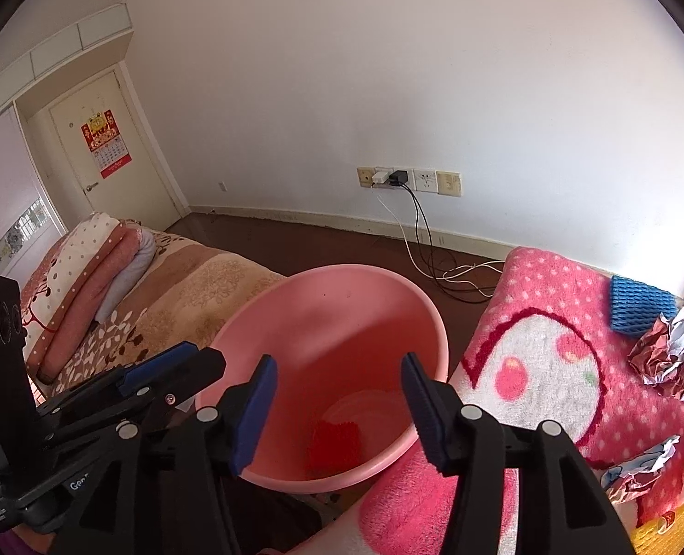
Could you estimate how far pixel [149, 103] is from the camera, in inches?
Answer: 70.7 in
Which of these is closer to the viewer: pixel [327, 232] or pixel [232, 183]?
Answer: pixel [327, 232]
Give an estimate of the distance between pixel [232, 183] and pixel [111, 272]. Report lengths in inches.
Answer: 62.3 in
